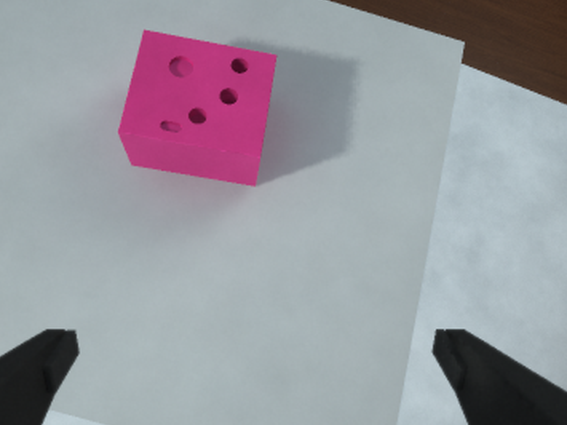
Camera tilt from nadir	21 degrees
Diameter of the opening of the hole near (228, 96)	1.5 cm
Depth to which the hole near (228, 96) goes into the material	1.7 cm
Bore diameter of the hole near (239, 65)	1.5 cm
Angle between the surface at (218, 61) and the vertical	90 degrees
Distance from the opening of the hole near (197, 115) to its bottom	1.0 cm
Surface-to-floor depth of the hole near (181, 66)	0.5 cm
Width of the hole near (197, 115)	1.5 cm
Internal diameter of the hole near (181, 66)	2.0 cm
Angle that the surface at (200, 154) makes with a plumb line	1 degree
